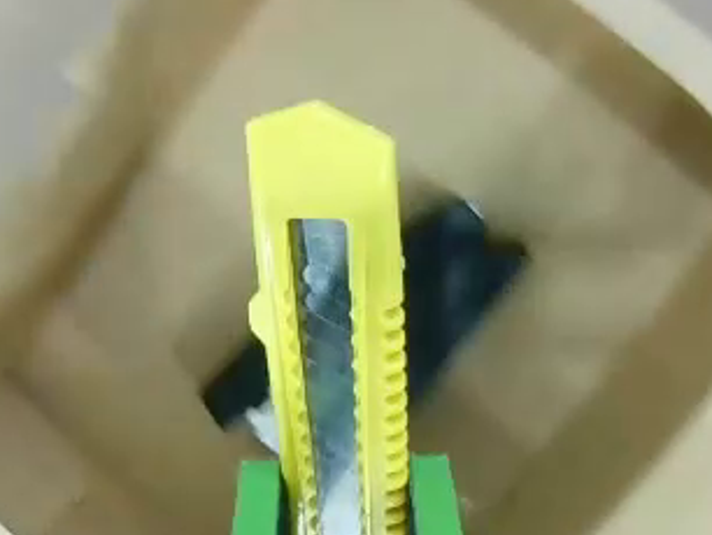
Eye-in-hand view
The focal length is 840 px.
1. Work out how far the surface at x=496, y=533 is from the camera's viewpoint. In cm, please.
27
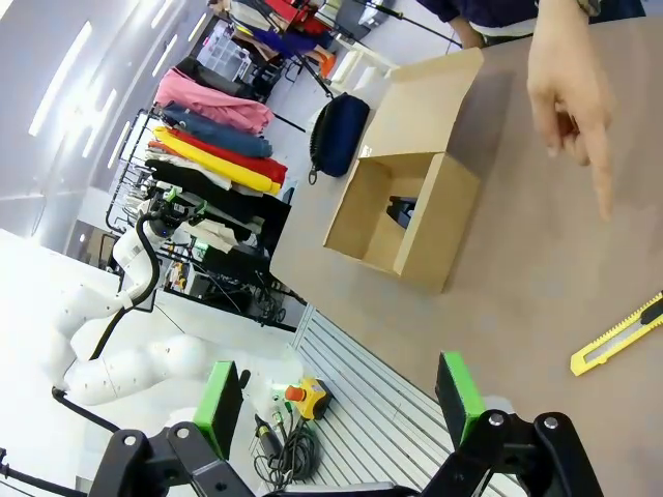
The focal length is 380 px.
2. Work out how far the surface at x=60, y=55 is from the camera's viewpoint. In cm, please.
222
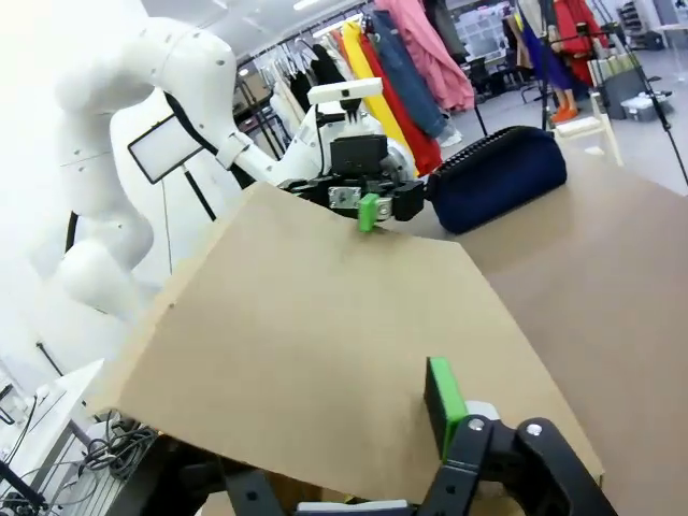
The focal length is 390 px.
3. Work out how far the surface at x=484, y=328 is from the camera's viewpoint. In cm, please.
23
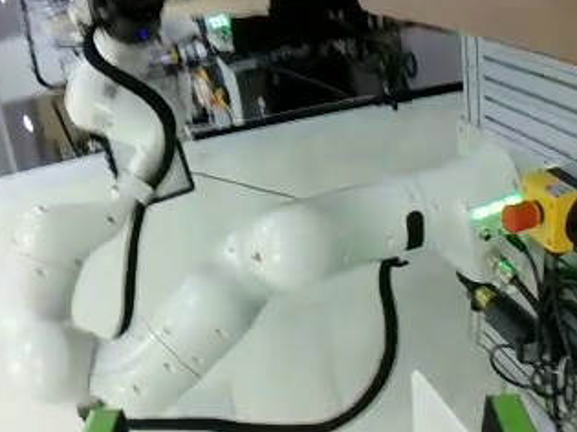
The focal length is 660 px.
4. Work out how far the surface at x=315, y=205 is from the camera's viewpoint. In cm, please.
77
